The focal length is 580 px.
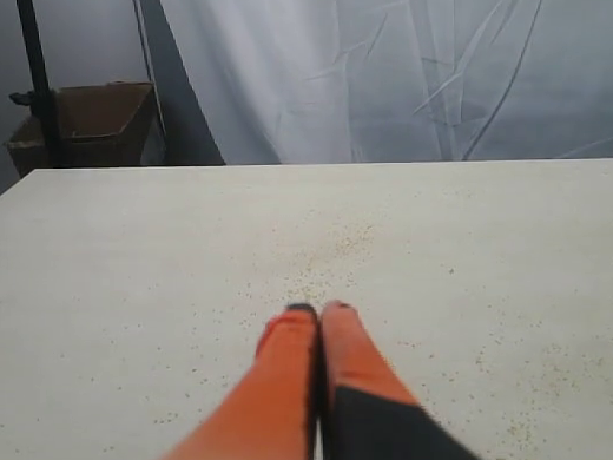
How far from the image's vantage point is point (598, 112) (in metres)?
0.732

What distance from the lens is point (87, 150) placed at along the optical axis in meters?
0.741

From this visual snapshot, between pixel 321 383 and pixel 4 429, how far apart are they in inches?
12.66

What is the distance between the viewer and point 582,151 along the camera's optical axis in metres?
0.762

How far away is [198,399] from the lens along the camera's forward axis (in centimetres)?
36.6

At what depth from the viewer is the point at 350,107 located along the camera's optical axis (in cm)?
78.3

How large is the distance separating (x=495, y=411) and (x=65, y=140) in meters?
0.608

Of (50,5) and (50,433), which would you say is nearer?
(50,433)

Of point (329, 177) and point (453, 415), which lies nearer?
point (453, 415)

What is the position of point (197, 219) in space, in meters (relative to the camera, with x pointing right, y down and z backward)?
(-0.106, -0.010, -0.568)

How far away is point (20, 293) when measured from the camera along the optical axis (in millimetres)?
477

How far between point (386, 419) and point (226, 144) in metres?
0.780

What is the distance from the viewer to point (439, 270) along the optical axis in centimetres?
46.9

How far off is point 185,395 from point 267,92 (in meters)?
0.512

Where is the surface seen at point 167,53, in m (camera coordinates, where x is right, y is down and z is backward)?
(-0.188, -0.240, -0.780)

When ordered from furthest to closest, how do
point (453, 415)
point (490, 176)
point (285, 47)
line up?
1. point (285, 47)
2. point (490, 176)
3. point (453, 415)

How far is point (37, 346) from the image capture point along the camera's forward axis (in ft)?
1.376
